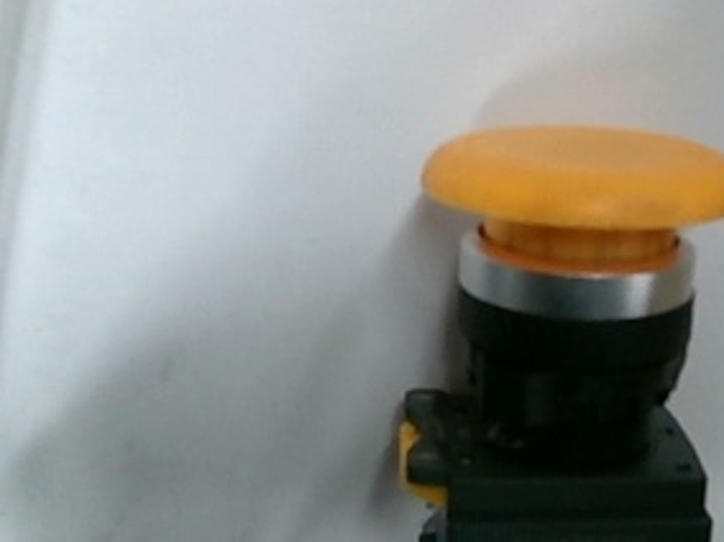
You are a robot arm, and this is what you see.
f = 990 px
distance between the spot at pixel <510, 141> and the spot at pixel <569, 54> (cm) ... 2.0
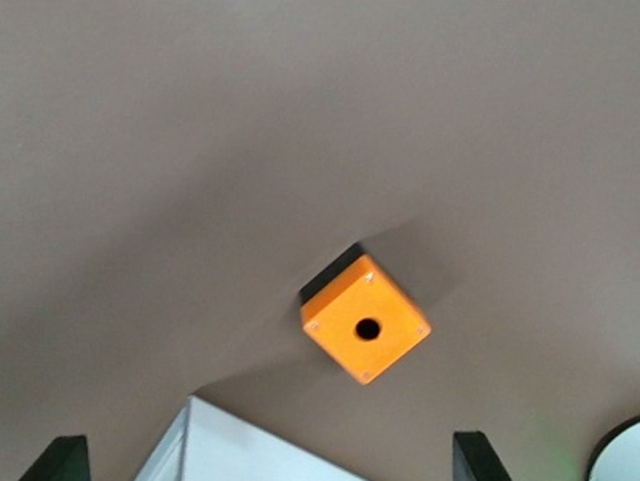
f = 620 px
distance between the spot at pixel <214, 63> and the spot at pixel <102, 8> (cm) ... 8.9
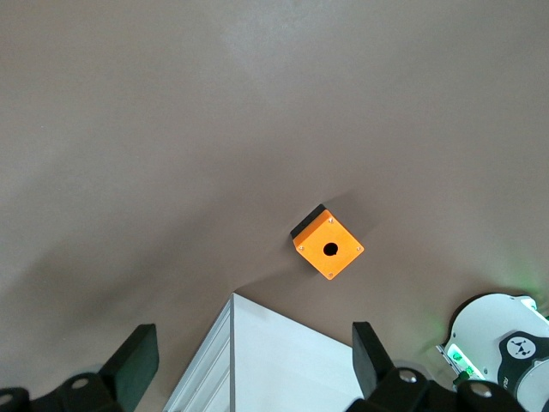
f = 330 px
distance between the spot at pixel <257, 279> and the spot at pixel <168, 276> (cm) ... 14.5
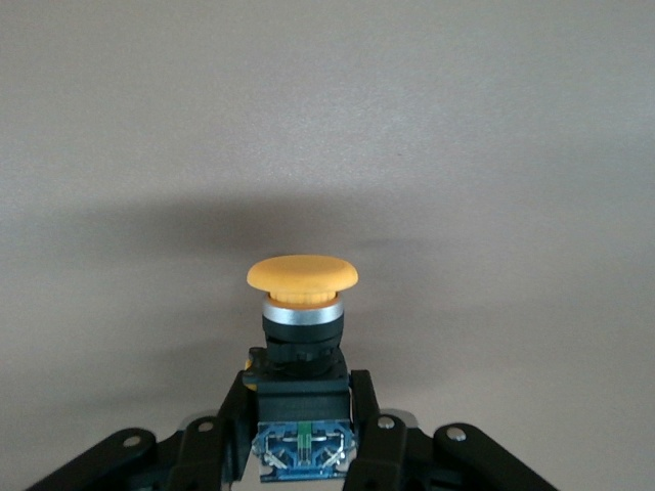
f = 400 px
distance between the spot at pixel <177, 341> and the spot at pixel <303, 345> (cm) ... 9.4
